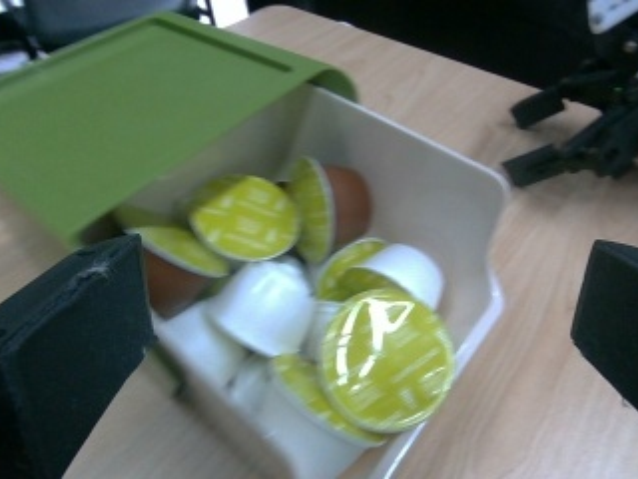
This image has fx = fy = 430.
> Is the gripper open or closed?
It is open.
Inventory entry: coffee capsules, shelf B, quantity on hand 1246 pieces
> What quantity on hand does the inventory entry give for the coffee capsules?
The entry gives a quantity on hand of 1246 pieces.
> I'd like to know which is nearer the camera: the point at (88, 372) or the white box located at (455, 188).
the point at (88, 372)
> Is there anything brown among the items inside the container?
Yes, some of the items inside have brown bodies.
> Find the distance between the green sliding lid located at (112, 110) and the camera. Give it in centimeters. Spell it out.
nineteen centimetres
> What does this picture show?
A white box with a green lid sits on a wooden table, holding white and brown capsules with yellow-green tops, with dark gripper fingers at the edges of the view.
